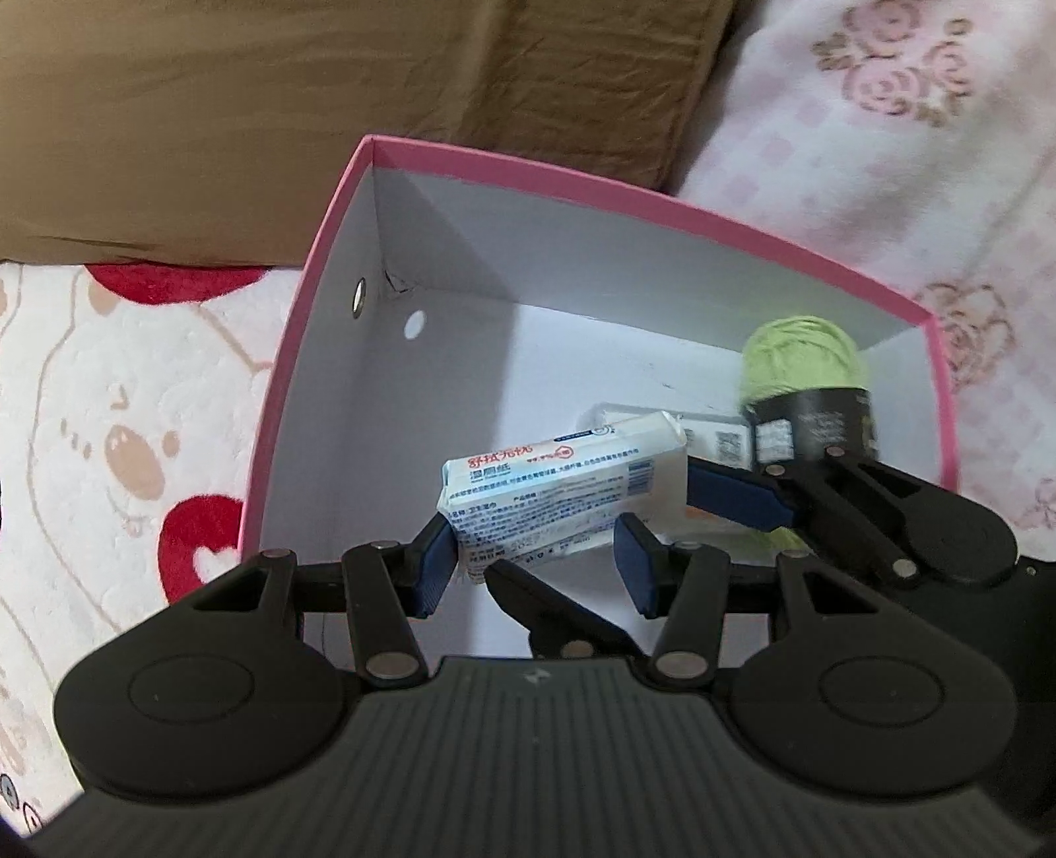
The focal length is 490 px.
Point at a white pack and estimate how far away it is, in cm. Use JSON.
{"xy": [526, 505], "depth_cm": 13.7}
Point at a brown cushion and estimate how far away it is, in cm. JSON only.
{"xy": [192, 132], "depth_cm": 16.1}
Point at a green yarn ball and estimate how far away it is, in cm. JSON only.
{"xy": [800, 352], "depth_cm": 21.6}
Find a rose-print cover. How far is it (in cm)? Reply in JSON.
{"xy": [885, 135], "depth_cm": 14.8}
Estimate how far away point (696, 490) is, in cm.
16.1
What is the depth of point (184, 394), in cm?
21.1
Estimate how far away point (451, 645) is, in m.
0.210
